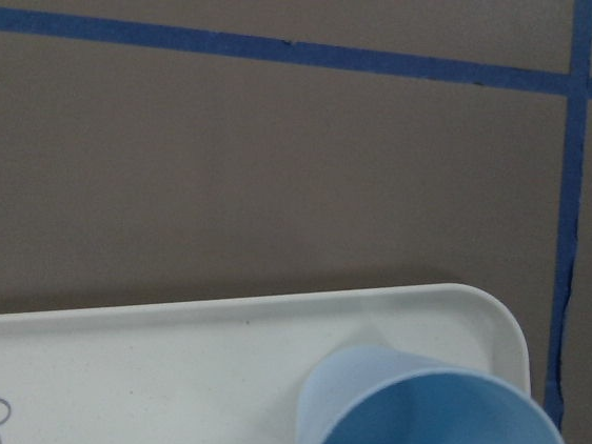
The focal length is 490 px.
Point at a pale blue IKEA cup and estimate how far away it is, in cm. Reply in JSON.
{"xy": [403, 428], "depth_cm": 21.4}
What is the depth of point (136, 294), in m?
0.206
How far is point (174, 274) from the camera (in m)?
0.208
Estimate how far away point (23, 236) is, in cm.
20.3
